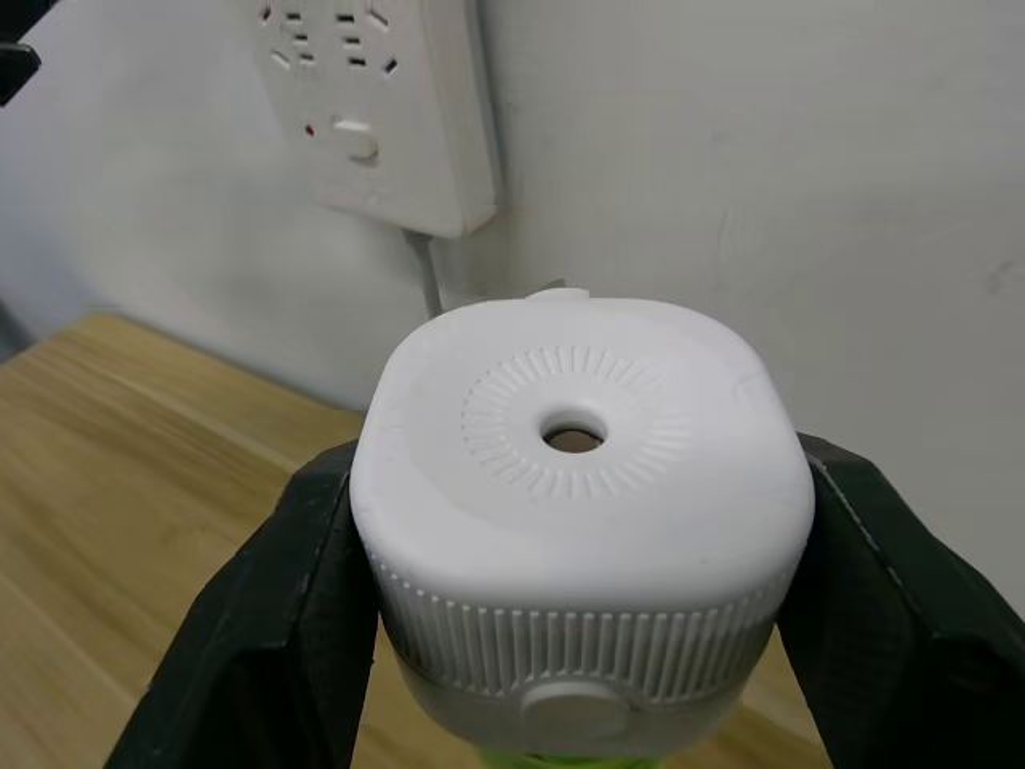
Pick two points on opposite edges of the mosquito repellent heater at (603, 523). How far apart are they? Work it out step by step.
Physical span ≈ 5.1 cm
Opposite edges: (357, 523), (811, 523)
Apparent span = 811 − 357 = 454 px
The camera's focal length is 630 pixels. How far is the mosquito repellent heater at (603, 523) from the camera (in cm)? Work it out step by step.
Depth = focal length × physical span / apparent span = 630 × 5.1 / 454 = 7.1 cm
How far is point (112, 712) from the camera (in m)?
0.29
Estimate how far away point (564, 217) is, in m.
0.23
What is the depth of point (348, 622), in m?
0.07
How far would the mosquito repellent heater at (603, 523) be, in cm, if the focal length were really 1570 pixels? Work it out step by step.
Depth = focal length × physical span / apparent span = 1570 × 5.1 / 454 = 17.6 cm
